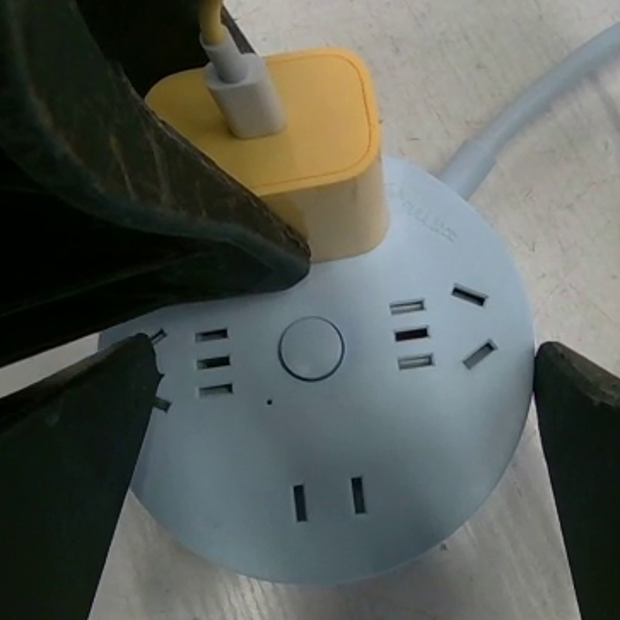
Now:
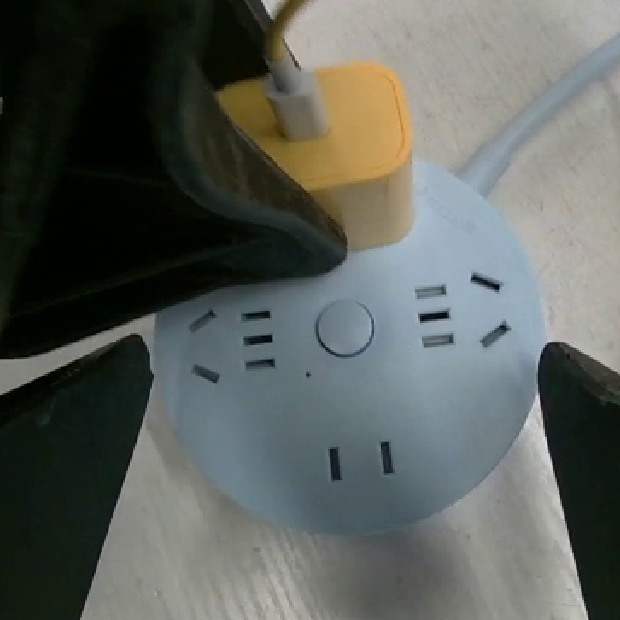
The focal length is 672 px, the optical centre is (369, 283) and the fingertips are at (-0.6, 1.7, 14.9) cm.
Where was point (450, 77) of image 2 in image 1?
[439, 97]
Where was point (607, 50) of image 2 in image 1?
[613, 75]
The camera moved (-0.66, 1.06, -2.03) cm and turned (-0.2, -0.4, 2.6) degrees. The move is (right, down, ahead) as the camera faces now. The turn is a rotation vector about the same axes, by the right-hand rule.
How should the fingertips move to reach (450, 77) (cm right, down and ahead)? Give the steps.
Same point in image 1: (439, 97)
Lens distortion: small
Corrected for the turn = (439, 97) rotated by (0.2, 0.4, -2.6) degrees = (435, 91)
Disparity in x = 435 - 450 = -15 px
Pixels from centre = 435 - 369 = 66 px
Depth = (focal length * move right - pixels from centre * move ahead) / disparity = (672 * (-0.66) - 66 * (-2.03)) / (-15) = (-443.52 - (-133.98)) / (-15) = -309.54 / (-15) = 20.6 cm
Right of the camera = (x - centre x) * depth / focal length = (450 - 369) * 20.6 / 672 = 2.5 cm
Down from the camera = (y - centre y) * depth / focal length = (77 - 283) * 20.6 / 672 = -6.3 cm
Offset = (right, down, depth) - fingertips = (2.5, -6.3, 20.6) - (-0.6, 1.7, 14.9) = (3.1, -8.0, 5.7) cm
Would the fingertips close on that exact spot? no
